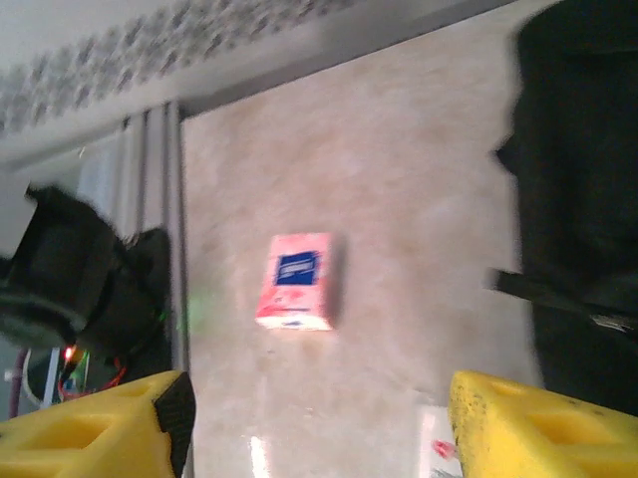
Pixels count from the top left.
the pink tissue pack near (296,280) horizontal side vs hand ... Left
the pink tissue pack near (296,280) depth along approach from the fingertips ... 18.4 cm
